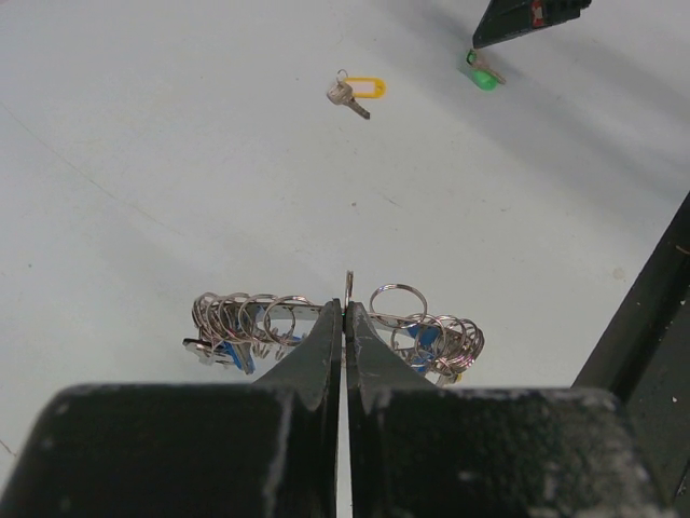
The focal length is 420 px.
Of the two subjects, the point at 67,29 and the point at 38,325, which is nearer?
the point at 38,325

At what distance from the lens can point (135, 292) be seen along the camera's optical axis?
0.36 meters

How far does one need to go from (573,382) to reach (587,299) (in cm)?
7.9

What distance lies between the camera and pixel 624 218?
0.42 m

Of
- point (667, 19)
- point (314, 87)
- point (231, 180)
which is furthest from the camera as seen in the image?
point (667, 19)

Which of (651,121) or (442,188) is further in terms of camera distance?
(651,121)

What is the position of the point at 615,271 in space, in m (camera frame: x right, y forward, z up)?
(0.254, 0.398, -0.009)

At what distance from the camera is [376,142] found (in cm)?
42.9

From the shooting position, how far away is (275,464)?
34 mm

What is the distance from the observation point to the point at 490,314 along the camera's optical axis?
0.38 meters

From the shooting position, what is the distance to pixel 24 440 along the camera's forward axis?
31.7 cm

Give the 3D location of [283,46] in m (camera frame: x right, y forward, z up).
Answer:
(-0.074, 0.467, 0.240)

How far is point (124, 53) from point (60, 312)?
0.939 ft

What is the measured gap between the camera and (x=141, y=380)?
0.34 m

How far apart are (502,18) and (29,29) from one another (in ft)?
1.64

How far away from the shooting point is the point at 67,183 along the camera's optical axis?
39.5cm

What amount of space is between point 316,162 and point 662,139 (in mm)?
378

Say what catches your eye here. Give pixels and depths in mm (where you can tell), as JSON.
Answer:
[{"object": "yellow key", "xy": [356, 91], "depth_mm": 448}, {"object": "keyring", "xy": [253, 322]}, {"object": "green key", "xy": [482, 76], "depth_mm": 468}]
